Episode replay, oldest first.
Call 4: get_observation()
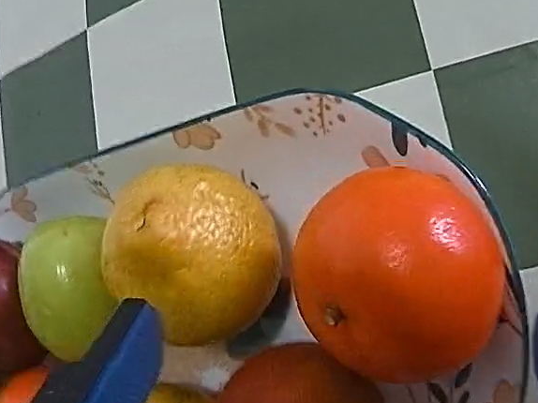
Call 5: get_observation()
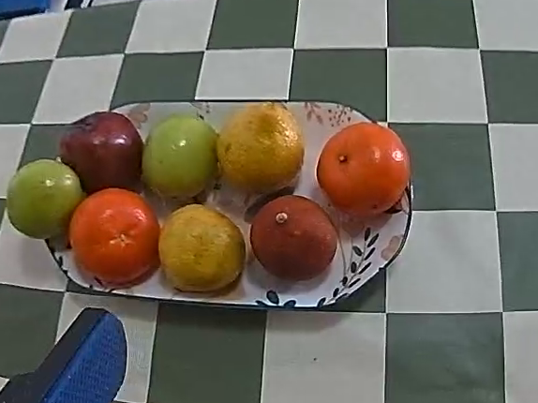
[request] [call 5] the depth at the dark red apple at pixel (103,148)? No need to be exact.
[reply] Approximately 37 centimetres.
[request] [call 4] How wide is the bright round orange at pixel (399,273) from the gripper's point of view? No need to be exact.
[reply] 6 centimetres or so.
